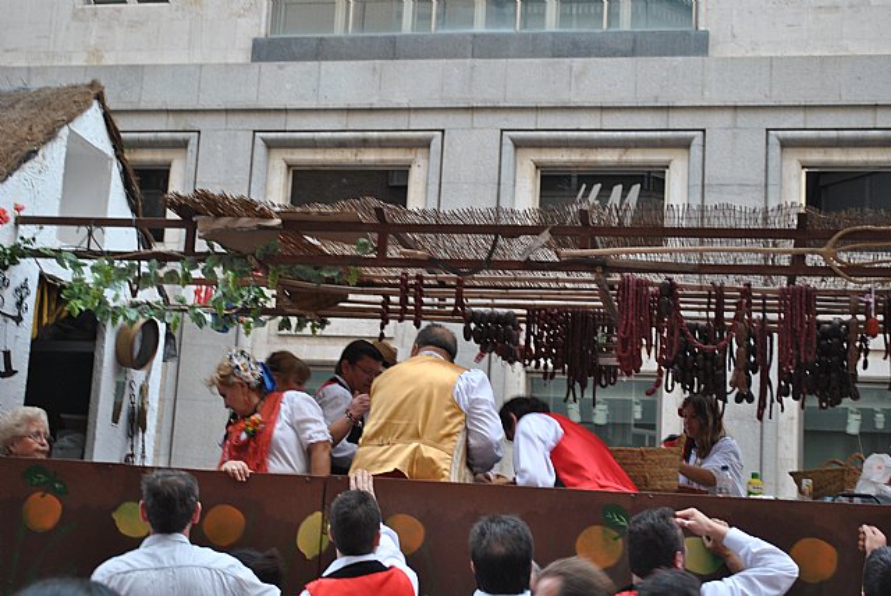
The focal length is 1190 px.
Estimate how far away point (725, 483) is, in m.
7.699
